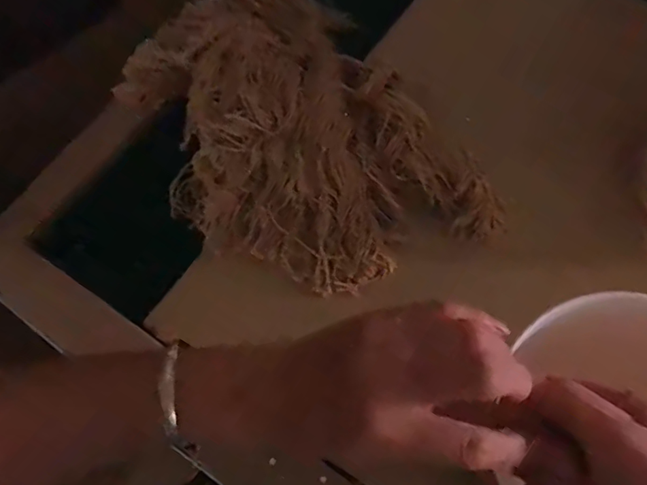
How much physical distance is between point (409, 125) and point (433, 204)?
75 mm

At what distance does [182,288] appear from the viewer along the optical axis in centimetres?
45.3

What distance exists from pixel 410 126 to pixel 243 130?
147mm

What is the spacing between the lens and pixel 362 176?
46.1 centimetres

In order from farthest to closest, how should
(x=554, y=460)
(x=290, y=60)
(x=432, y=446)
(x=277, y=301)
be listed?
(x=290, y=60) > (x=277, y=301) > (x=554, y=460) > (x=432, y=446)

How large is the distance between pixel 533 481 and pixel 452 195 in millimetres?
260

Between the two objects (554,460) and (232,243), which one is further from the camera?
(232,243)

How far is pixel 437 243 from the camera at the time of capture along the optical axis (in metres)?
0.46

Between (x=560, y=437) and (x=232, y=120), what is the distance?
0.36 metres

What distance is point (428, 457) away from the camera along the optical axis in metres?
0.21

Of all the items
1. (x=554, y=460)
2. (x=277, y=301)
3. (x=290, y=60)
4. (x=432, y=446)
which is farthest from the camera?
(x=290, y=60)

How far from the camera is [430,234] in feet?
1.51

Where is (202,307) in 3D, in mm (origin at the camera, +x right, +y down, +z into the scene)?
(-103, 56, 445)

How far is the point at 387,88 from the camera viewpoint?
0.48m

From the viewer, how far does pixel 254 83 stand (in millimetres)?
467

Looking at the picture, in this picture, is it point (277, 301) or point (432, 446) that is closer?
point (432, 446)

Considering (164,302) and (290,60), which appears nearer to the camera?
(164,302)

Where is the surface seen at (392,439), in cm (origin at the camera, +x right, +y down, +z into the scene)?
(2.9, 8.4, 21.2)

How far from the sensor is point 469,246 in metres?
0.46

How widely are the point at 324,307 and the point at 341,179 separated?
111mm

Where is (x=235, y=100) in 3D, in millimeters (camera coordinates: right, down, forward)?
(-75, -120, 464)

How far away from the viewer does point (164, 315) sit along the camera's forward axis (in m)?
0.44
